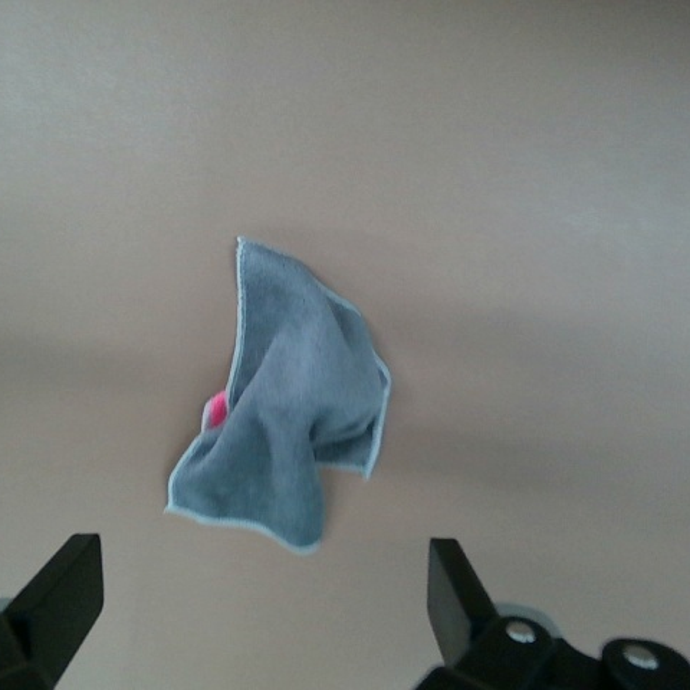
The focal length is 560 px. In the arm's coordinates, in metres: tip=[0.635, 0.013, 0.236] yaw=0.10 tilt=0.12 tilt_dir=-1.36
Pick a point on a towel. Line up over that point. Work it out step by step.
Towel: pixel (305, 396)
Spot straight below the gripper: (283, 368)
Error right in the image ~ 0.013 m
Error up in the image ~ -0.010 m
Image right, in the arm's axes = (cos(yaw), sin(yaw)) = (cos(0.10), sin(0.10)) = (0.995, 0.100)
Image up, in the arm's axes = (-sin(yaw), cos(yaw)) = (-0.100, 0.995)
Move = error right * image right + error up * image up = 0.013 * (0.995, 0.100) + (-0.010) * (-0.100, 0.995) = (0.014, -0.009) m
Goal = tip + move = (0.635, 0.013) + (0.014, -0.009) = (0.649, 0.004) m
Length of the move = sqrt(0.014**2 + (-0.009)**2) = 0.017 m
Lined up already (within 0.02 m)? 0.017 < 0.02, so yes
